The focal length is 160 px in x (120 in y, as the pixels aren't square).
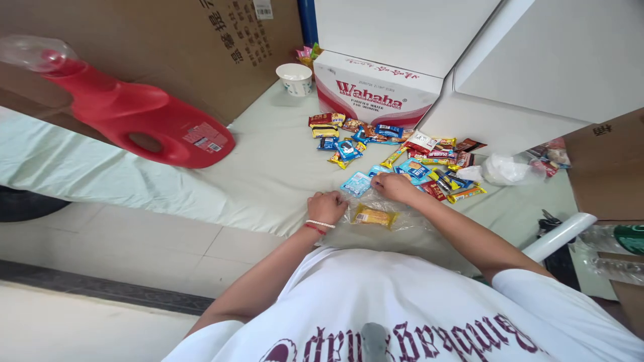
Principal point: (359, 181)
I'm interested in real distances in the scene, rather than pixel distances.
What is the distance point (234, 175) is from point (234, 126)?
0.220 metres

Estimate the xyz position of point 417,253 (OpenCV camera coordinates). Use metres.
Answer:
(0.148, 0.244, 0.405)

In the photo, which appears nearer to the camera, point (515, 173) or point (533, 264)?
point (533, 264)

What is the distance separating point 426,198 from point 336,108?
47.1 cm

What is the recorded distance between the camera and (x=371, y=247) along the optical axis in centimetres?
40.1

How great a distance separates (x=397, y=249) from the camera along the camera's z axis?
1.329ft

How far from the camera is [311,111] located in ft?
1.901

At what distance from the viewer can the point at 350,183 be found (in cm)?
45.7

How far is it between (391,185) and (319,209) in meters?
0.175

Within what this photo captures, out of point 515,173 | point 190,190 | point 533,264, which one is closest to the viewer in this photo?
point 533,264

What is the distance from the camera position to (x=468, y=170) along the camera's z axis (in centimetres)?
47.7

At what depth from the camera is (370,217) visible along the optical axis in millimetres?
391

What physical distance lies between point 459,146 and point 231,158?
2.310 feet

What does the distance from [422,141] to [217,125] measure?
0.561 metres

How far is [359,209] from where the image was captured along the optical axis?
0.416 metres

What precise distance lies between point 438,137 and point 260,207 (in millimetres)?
590

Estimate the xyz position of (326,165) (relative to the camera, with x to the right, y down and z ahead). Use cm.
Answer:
(-9.7, -6.3, 47.7)

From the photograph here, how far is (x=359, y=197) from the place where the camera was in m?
0.447

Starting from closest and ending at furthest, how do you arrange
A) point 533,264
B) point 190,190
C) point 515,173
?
point 533,264 → point 190,190 → point 515,173

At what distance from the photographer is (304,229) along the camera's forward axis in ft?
1.073

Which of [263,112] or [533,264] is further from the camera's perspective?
[263,112]

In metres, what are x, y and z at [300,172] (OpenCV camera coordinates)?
(-0.170, -0.034, 0.461)

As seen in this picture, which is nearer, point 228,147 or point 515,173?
point 228,147
